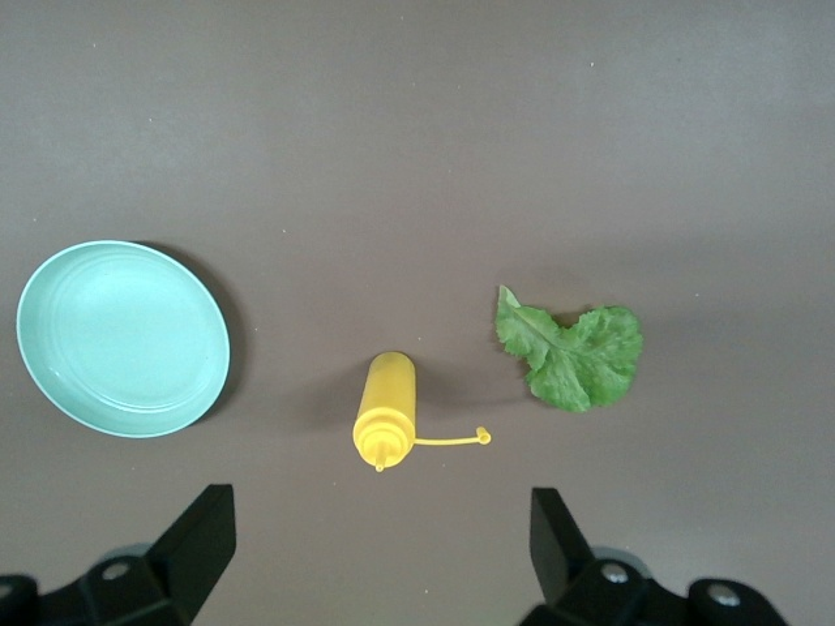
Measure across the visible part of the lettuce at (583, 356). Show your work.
True size ≈ 14.3 cm
Edges: (500, 342), (636, 366)
Size in the image = √((636 − 500)² + (366 − 342)²) = 138 px
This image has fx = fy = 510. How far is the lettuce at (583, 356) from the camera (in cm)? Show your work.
Distance = focal length × true size ÷ size in the image = 510 × 14.3 ÷ 138 = 52.8 cm
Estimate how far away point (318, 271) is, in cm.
48.8
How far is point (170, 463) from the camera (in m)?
0.54
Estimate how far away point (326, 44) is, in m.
0.43
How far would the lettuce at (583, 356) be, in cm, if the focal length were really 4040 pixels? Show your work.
Distance = focal length × true size ÷ size in the image = 4040 × 14.3 ÷ 138 = 418.6 cm
